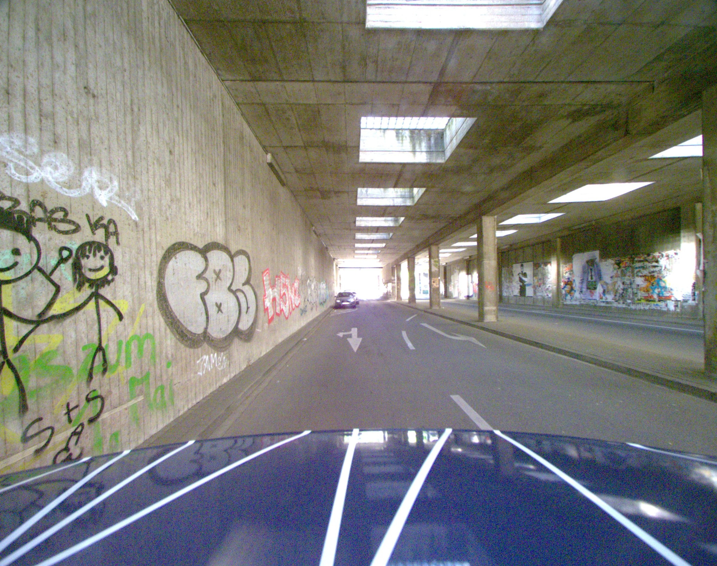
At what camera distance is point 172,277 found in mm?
3199

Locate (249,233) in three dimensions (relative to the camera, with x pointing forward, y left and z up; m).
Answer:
(5.74, 2.29, 1.03)

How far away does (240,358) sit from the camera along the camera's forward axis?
4.99m

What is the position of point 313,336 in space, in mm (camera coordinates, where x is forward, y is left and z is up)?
(9994, 1669, -1989)

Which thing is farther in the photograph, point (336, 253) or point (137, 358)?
point (336, 253)

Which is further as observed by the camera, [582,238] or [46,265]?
[582,238]

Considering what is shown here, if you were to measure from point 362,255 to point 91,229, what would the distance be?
25385 millimetres

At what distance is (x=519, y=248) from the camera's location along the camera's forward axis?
22.1 metres

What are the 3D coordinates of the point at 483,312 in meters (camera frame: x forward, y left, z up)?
(10.57, -4.78, -1.17)

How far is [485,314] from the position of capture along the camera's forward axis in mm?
10542

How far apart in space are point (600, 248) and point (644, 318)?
4.57 meters

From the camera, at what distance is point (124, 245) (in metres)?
2.55

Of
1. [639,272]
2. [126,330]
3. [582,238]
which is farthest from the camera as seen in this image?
[582,238]

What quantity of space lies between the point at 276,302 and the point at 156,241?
467 cm

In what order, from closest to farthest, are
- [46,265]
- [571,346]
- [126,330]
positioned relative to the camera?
[46,265], [126,330], [571,346]

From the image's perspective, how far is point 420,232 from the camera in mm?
16262

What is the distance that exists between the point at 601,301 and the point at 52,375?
65.9 feet

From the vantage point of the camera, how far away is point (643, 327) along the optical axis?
1010 centimetres

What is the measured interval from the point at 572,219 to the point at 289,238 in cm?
1429

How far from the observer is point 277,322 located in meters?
7.45

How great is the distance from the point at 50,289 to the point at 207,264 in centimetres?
213

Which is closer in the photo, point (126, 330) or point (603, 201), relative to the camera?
point (126, 330)

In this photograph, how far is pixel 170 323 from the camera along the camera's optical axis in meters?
3.14
